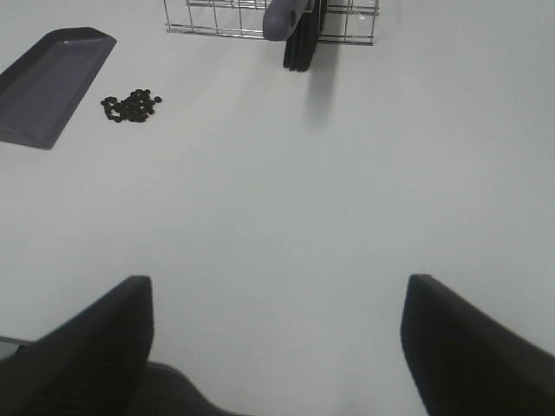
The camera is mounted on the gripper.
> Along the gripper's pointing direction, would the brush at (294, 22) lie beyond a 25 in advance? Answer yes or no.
No
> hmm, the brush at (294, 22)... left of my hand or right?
right
